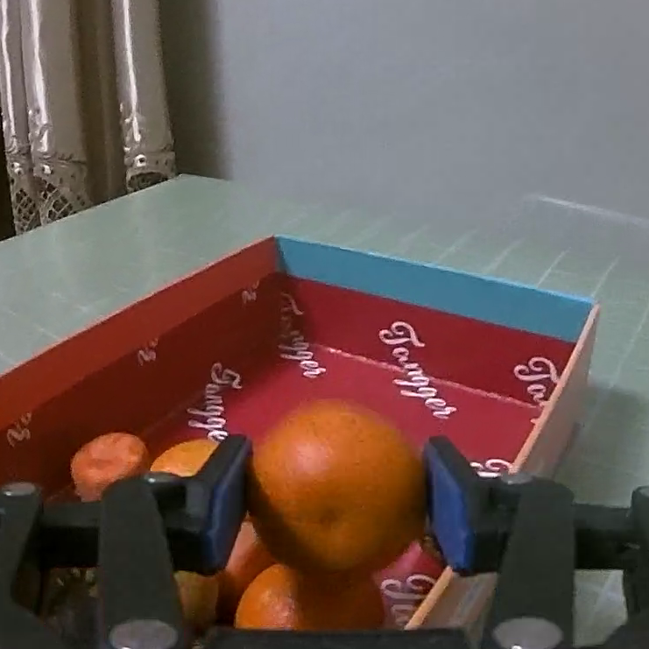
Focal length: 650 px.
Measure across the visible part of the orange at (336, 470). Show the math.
Physical size ≈ 3.4 cm
Endpoints: (336, 401), (336, 573)
Size in the image = 573 − 401 = 172 px
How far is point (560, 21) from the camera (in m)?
0.45
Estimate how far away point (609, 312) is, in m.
0.37
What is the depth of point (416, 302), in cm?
30.0
